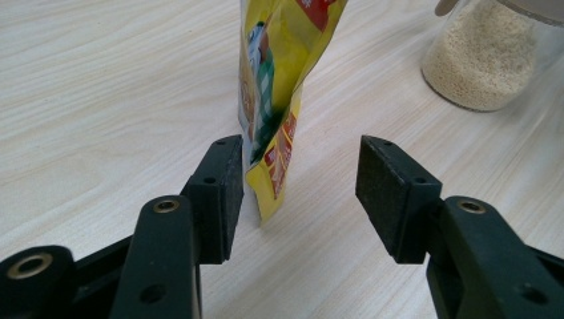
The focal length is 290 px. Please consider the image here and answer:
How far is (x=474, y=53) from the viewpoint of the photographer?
0.208 metres

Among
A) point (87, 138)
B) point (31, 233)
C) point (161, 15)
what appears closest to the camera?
point (31, 233)

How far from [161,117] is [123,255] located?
0.138 meters

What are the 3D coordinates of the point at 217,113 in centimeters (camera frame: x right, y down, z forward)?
(-4.4, -3.2, 19.8)

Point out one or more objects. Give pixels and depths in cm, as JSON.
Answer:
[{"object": "yellow pouch", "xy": [280, 100], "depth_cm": 8.9}]

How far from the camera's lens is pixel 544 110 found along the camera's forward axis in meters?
0.244

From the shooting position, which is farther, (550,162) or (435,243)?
(550,162)

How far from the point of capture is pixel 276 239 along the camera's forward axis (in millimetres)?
154

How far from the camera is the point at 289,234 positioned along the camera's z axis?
15.6 cm

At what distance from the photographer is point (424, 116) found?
22.3 cm

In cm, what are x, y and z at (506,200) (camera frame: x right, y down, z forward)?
(14.7, 2.6, 18.7)

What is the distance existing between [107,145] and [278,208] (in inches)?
4.36

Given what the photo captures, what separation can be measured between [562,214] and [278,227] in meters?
0.186

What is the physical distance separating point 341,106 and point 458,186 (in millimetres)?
96

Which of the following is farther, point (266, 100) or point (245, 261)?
point (245, 261)

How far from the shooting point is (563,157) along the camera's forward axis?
0.216 meters

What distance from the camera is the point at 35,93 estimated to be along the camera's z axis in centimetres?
18.9

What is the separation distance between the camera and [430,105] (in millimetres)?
230
